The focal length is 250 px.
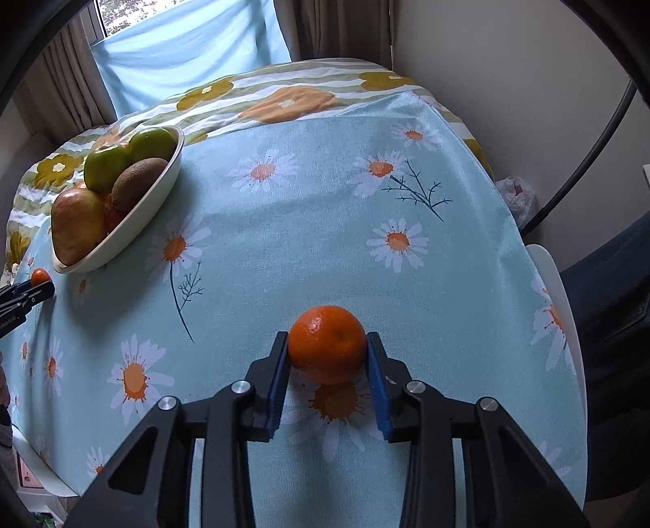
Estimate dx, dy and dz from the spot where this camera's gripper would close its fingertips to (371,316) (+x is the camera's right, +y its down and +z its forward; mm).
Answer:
(24, -15, 6)

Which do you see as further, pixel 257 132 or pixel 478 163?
pixel 257 132

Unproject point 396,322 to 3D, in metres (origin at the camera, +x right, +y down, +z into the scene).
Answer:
(0.039, 0.025, 0.133)

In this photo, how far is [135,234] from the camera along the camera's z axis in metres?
0.162

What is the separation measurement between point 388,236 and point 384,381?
0.103m

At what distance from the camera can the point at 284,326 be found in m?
0.136

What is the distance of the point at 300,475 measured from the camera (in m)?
0.098

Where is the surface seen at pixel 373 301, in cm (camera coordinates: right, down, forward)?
(2.7, 1.4, 13.9)

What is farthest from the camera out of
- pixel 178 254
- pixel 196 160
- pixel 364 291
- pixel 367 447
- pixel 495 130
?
pixel 495 130

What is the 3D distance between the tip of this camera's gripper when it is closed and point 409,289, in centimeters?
5.7

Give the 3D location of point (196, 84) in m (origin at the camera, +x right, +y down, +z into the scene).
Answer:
(-0.746, -1.104, 0.961)

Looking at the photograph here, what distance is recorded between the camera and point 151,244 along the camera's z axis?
17.1 cm

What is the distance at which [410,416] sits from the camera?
2.60 inches

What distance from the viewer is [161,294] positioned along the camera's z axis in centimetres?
15.0

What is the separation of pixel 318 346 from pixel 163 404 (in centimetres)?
6.5

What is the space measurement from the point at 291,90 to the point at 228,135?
1.957 ft

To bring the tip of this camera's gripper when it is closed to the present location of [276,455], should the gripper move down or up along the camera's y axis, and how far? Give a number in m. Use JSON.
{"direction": "down", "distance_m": 0.055}

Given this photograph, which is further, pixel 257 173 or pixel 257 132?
pixel 257 132

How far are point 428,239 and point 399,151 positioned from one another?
100 mm

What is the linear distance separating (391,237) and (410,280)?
33 mm

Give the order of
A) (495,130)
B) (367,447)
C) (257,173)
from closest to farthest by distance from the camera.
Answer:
(367,447), (257,173), (495,130)

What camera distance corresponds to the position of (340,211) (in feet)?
0.558

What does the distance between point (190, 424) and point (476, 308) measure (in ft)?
0.506

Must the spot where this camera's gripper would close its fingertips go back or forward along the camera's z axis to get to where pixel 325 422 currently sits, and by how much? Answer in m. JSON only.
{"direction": "back", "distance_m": 0.018}

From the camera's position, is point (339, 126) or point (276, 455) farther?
point (339, 126)

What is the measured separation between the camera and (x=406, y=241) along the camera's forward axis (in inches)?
6.13

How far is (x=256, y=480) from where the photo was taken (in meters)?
0.096
